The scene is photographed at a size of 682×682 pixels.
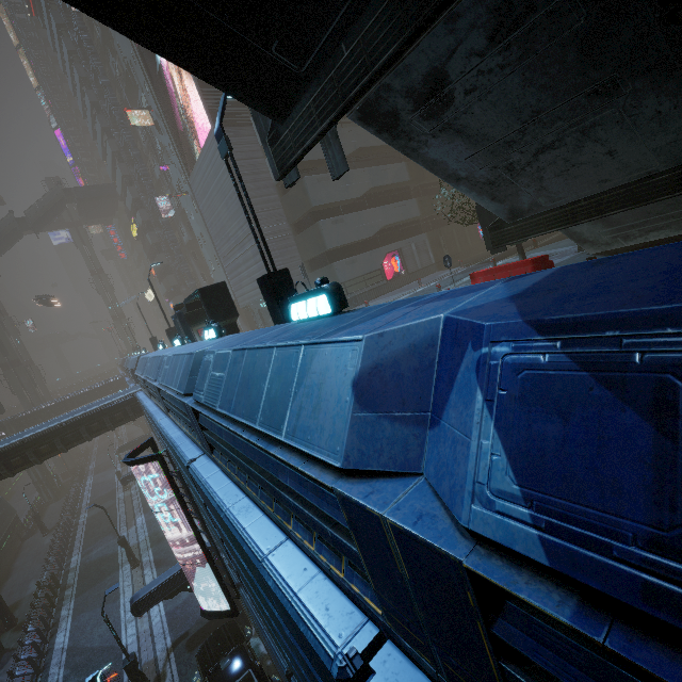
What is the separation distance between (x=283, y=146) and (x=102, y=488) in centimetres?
5124

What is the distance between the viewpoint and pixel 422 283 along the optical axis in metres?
24.3

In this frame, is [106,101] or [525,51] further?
[106,101]

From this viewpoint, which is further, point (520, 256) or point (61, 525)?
point (61, 525)

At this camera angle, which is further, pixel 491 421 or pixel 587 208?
pixel 587 208

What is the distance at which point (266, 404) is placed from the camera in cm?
354

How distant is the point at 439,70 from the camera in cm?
562

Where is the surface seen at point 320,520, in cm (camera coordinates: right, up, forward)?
(-18, -151, 287)

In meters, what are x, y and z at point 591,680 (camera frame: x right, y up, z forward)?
(0.87, -1.17, 1.18)

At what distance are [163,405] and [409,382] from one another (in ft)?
39.3

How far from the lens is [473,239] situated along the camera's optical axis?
34094mm

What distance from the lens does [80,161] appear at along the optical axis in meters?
64.6

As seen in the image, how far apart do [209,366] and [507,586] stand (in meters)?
5.59

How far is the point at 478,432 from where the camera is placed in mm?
1543

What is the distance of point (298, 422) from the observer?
9.51 feet

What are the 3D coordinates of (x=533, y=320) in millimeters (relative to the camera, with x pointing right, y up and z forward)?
(831, 90, 1474)

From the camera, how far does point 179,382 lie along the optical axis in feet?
26.1

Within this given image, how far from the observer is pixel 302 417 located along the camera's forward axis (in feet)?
9.45

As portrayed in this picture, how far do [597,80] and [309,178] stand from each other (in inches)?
791

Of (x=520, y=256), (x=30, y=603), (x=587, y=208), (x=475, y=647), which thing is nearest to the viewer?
(x=475, y=647)

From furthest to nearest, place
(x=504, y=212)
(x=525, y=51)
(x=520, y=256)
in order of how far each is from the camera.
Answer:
1. (x=520, y=256)
2. (x=504, y=212)
3. (x=525, y=51)

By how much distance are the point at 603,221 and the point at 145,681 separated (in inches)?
1011

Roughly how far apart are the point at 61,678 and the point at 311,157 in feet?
109
